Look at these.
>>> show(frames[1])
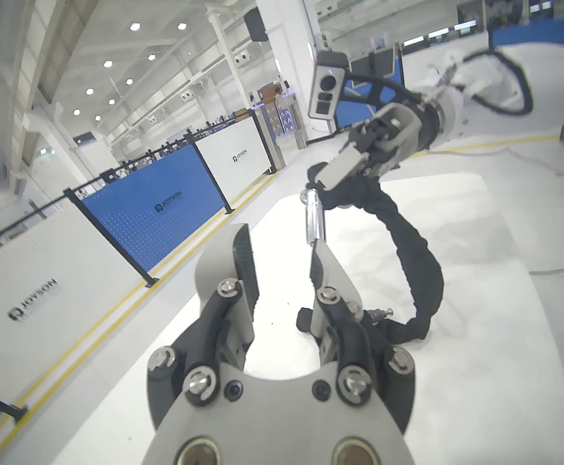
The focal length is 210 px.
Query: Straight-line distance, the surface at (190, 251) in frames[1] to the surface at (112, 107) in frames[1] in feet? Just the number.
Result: 16.5
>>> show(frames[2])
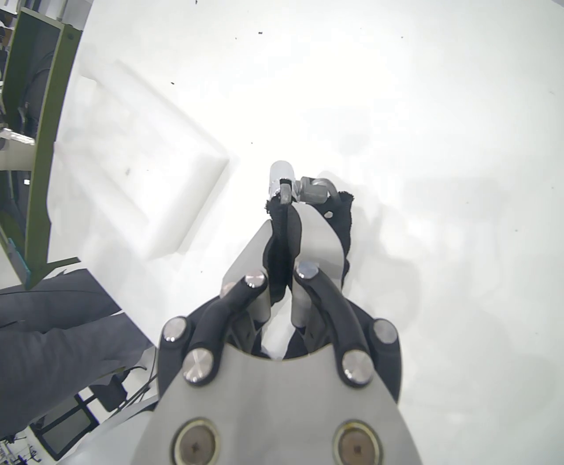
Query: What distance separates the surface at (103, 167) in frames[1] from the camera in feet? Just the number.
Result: 14.9
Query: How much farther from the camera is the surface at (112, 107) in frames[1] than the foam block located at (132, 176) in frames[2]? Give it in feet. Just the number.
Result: 14.6
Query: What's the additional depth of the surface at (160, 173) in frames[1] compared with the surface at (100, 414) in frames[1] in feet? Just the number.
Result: 6.3
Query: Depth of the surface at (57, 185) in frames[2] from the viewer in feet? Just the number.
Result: 1.3
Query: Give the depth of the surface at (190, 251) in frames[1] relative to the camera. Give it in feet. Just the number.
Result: 7.5
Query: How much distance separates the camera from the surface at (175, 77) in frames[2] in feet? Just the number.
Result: 0.8
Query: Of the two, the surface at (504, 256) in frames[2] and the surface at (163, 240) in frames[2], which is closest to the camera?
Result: surface at (504, 256) in frames[2]
